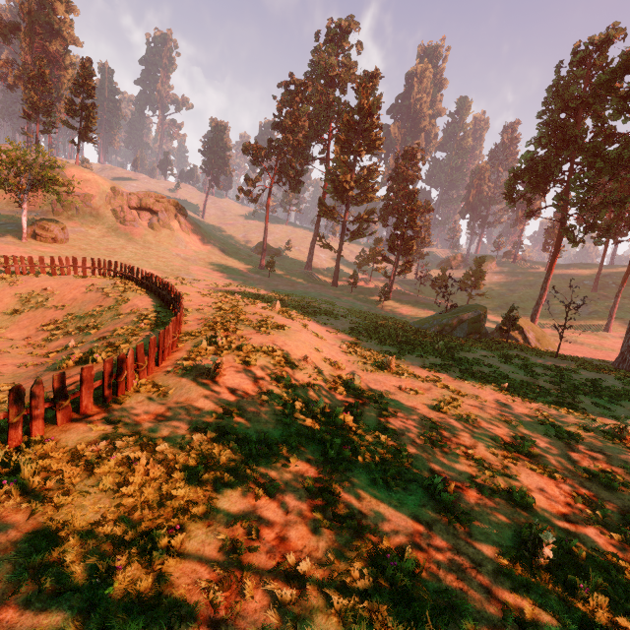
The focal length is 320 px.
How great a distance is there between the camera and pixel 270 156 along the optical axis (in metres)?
49.9

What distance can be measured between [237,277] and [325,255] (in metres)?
38.7

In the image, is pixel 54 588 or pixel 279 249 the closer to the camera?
pixel 54 588

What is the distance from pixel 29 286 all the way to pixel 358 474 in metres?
22.2

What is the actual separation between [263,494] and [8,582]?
3605 mm

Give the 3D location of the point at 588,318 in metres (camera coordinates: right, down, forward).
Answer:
(39.94, 0.50, 46.06)

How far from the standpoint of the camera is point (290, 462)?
746cm

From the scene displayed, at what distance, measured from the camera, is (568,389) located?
659 inches

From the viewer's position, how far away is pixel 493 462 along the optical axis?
9031mm

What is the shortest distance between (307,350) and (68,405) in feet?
29.0

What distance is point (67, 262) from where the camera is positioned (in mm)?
21438

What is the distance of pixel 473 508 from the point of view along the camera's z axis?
7051 mm

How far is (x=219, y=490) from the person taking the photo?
20.0 ft

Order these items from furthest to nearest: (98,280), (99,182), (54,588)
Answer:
(99,182) > (98,280) > (54,588)

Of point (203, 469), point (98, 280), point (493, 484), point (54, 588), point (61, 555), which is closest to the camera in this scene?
point (54, 588)

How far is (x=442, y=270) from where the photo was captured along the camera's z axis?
50594 millimetres

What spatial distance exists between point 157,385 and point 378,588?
7.70m

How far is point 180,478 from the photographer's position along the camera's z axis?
607 cm

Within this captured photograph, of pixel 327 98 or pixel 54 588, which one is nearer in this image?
pixel 54 588

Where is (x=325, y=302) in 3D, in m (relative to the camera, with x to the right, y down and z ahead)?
(1.19, -1.42, 36.38)

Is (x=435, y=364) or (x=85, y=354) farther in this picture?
(x=435, y=364)

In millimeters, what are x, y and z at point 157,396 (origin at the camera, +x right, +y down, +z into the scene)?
(-4534, 2330, 9039)

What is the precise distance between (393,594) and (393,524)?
1.49 m
